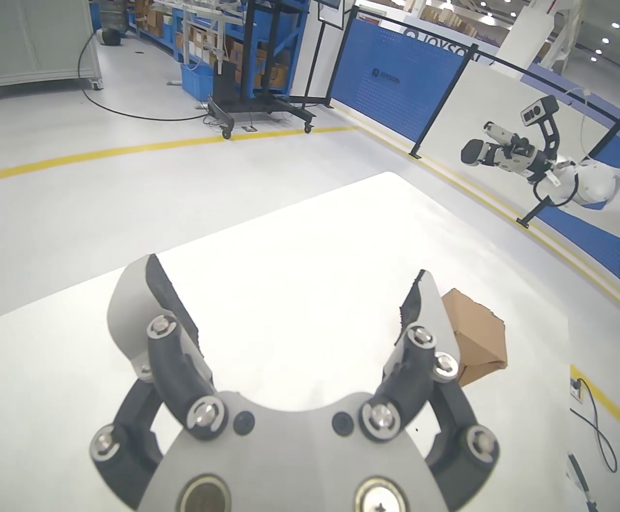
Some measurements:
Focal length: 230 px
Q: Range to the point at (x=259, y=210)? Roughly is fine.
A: 1.41 m
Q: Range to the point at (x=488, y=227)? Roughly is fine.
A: 2.11 m
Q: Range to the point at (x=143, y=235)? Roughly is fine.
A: 1.08 m
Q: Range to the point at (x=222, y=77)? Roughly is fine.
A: 1.92 m
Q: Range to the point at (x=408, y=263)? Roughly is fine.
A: 0.45 m
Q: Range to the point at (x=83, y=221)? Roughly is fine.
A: 1.04 m
